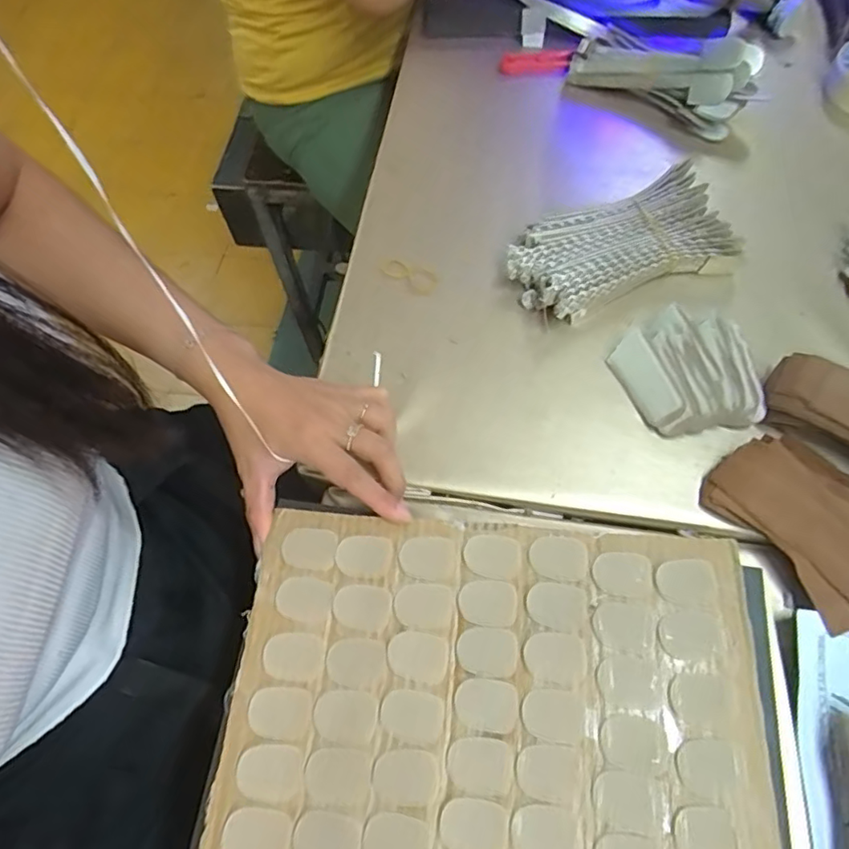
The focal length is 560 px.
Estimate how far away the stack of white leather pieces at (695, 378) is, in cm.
40.7
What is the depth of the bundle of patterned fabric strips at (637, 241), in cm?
45.3
